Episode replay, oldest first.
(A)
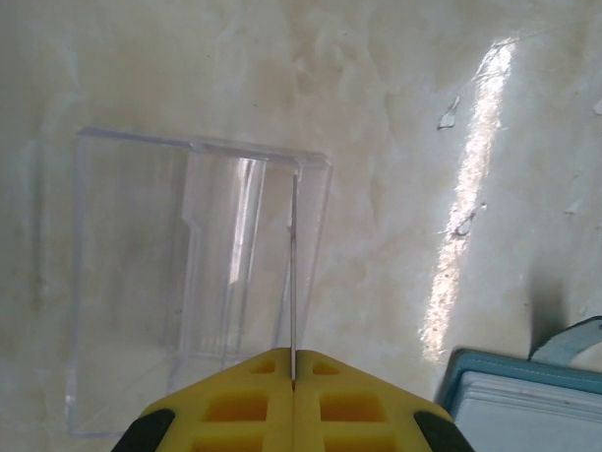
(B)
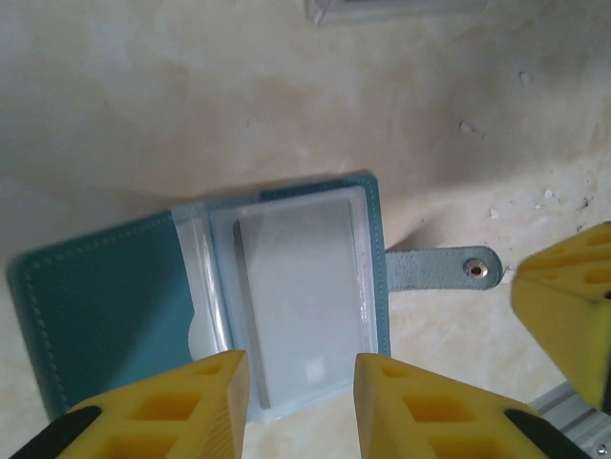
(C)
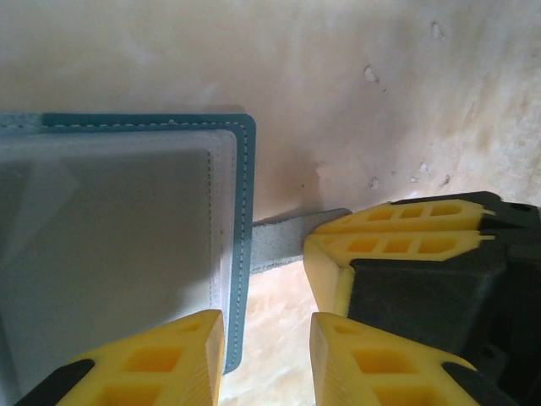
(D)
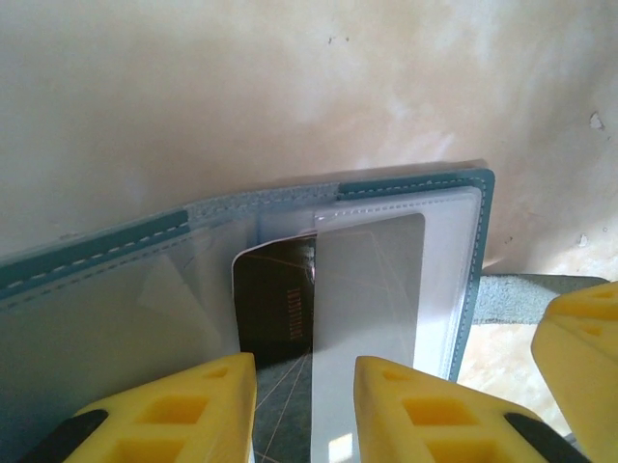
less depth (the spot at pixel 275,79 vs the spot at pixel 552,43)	the spot at pixel 275,79
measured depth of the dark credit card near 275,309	9 cm
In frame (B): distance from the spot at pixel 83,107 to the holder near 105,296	7 cm
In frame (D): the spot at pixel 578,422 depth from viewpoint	10 cm
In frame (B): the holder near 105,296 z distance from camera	14 cm
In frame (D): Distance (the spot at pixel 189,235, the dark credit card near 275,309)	3 cm
